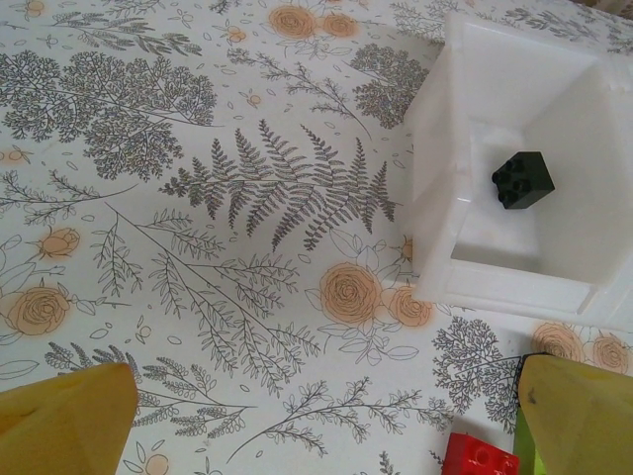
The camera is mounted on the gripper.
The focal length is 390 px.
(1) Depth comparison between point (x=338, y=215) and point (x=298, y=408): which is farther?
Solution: Point (x=338, y=215).
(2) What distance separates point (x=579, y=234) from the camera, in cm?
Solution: 24.9 centimeters.
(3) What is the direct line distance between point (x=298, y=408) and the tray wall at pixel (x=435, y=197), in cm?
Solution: 14.0 centimeters.
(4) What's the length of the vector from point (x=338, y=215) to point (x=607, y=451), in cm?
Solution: 20.9 centimeters.
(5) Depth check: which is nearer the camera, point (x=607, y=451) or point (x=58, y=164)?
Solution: Point (x=607, y=451).
